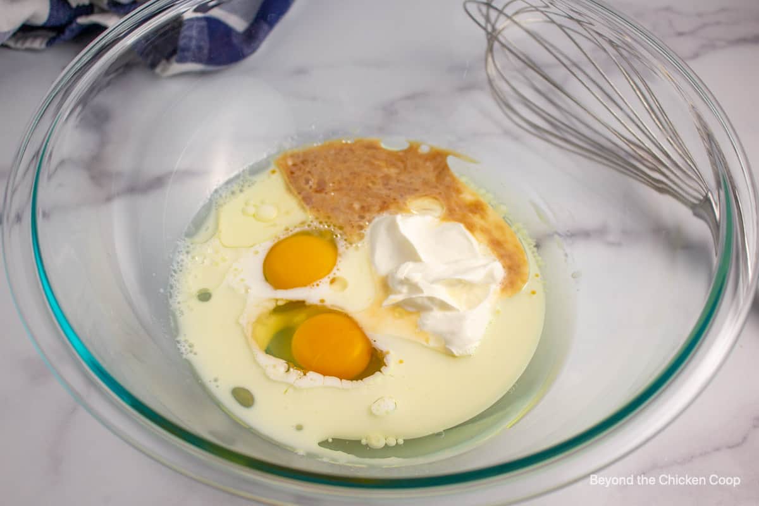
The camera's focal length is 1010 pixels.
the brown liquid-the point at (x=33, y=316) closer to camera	point at (x=33, y=316)
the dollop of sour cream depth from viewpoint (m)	0.476
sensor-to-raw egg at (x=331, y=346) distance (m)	0.464
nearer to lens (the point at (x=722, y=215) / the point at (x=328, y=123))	point at (x=722, y=215)
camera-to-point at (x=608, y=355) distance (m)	0.442
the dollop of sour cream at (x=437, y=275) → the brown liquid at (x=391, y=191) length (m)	0.071
